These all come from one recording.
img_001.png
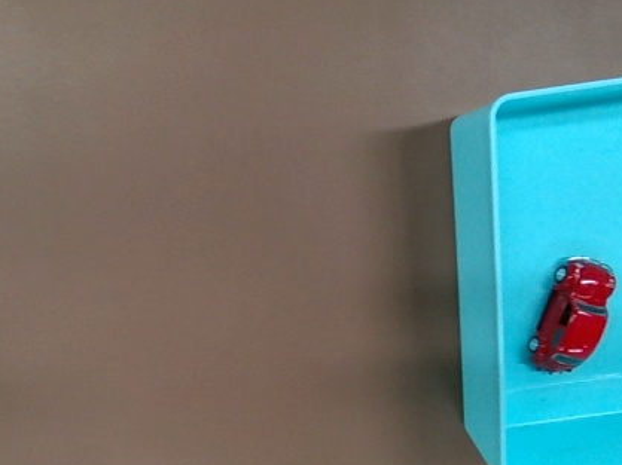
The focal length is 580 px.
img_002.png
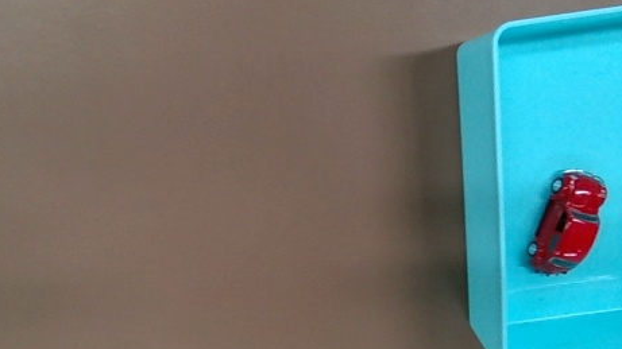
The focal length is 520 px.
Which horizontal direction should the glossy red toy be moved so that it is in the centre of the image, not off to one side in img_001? left
